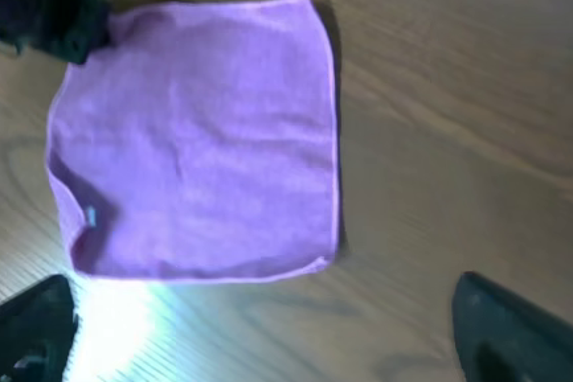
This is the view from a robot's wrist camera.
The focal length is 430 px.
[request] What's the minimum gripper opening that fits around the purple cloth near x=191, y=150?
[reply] 0.30 metres.
